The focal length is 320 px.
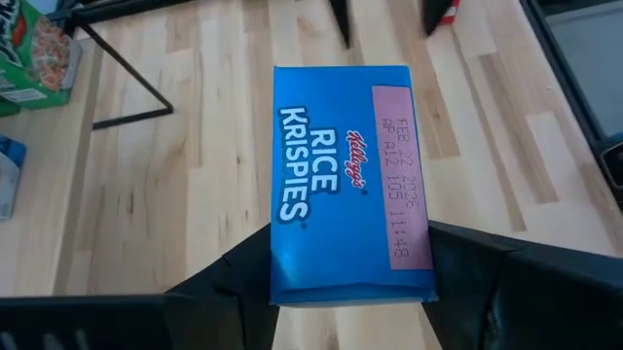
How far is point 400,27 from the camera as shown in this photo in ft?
1.51

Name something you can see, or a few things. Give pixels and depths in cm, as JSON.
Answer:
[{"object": "blue cereal box", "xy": [348, 180], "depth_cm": 8.7}]

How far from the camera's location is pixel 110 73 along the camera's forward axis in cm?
51.4

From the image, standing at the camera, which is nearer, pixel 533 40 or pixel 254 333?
pixel 254 333

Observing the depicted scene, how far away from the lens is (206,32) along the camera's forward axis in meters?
0.52

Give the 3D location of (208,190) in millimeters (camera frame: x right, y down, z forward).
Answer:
(-139, 16, 415)

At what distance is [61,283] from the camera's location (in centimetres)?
24.8

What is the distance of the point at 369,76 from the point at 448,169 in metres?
0.31

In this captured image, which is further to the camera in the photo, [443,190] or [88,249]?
[88,249]

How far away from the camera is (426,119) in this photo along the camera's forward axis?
405 millimetres

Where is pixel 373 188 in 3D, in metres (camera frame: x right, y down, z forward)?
(0.016, 0.003, 0.087)

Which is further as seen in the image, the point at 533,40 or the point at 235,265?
the point at 533,40

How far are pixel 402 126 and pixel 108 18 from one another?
66.8 centimetres

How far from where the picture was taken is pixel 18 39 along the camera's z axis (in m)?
0.26

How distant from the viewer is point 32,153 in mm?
290

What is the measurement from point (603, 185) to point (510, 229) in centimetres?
11.5

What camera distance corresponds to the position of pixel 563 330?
4.3 cm

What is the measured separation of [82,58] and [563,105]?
0.55 metres
